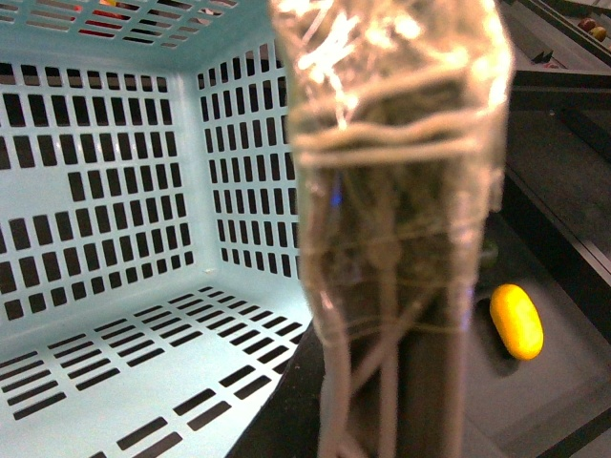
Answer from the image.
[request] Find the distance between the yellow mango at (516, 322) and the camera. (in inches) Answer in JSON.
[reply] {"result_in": 24.6}
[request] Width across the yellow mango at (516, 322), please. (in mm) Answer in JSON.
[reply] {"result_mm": 73}
